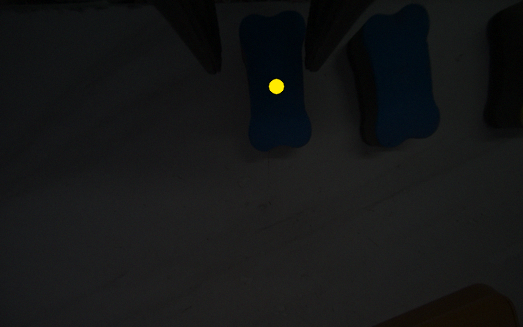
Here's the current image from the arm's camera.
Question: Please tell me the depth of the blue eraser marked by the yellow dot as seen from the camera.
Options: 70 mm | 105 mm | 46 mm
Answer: 105 mm

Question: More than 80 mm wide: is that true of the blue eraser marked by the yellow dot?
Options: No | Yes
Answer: No

